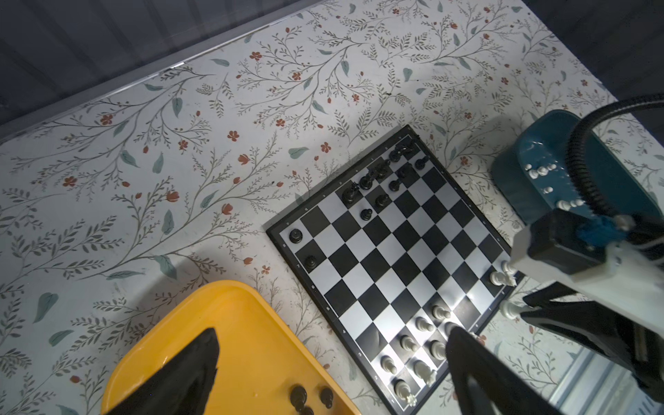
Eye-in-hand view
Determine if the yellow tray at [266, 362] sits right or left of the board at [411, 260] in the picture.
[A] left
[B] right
A
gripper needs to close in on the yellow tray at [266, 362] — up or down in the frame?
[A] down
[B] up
A
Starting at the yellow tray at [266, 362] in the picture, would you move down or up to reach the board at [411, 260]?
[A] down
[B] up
B
